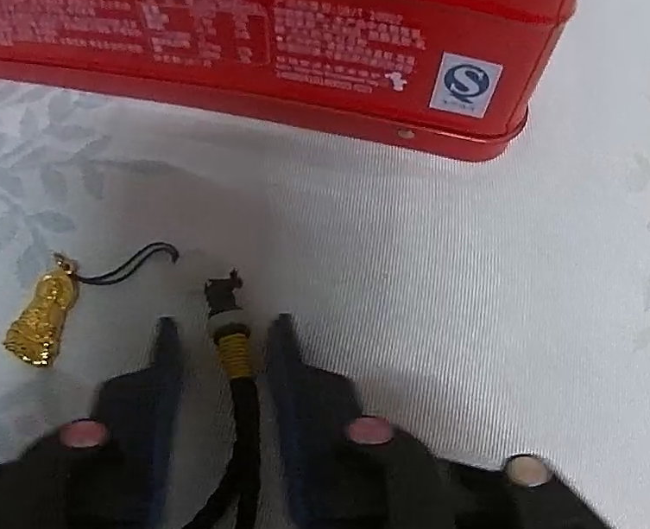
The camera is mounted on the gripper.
Less than 7 centimetres between the lens and the point at (235, 260)?
no

Is the point at (32, 59) out past 10 centimetres from the camera?
yes

Which of the point at (522, 3) and the point at (343, 47) is at the greater distance from the camera?
the point at (343, 47)

